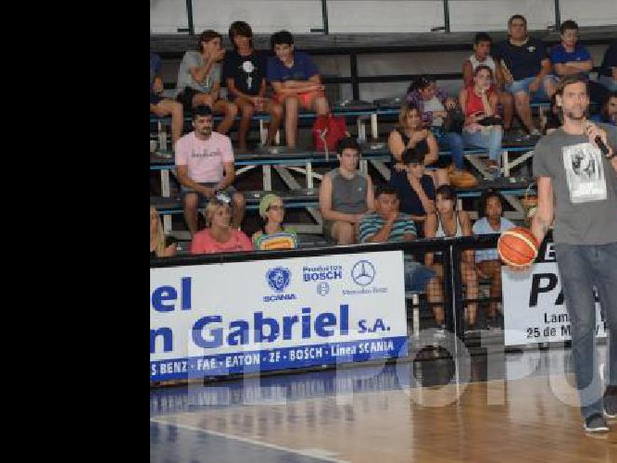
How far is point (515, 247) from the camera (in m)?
9.91
